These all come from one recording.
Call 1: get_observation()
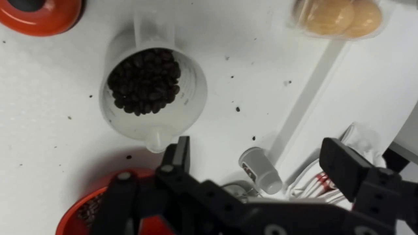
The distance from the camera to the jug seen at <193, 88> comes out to 21.3 cm.
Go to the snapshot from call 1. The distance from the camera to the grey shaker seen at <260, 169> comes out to 36.1 cm.
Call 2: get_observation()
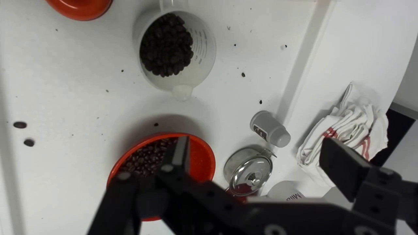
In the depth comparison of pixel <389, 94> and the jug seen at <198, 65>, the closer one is the jug seen at <198, 65>.
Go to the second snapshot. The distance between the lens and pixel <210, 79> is 36.8 cm.
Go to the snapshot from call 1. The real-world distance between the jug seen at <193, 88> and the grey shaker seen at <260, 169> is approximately 20.4 cm.
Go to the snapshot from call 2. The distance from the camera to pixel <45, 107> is 28.7 cm.
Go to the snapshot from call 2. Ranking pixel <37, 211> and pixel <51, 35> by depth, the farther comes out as pixel <37, 211>.
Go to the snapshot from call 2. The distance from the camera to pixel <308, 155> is 53.4 cm.
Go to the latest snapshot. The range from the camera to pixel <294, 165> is 59.3 cm.
